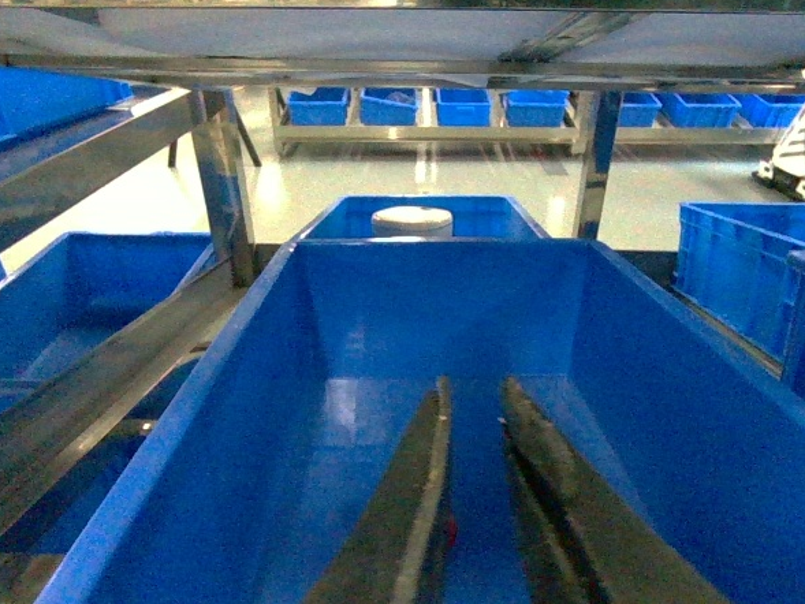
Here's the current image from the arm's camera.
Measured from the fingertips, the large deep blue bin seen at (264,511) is 14.8 in away.
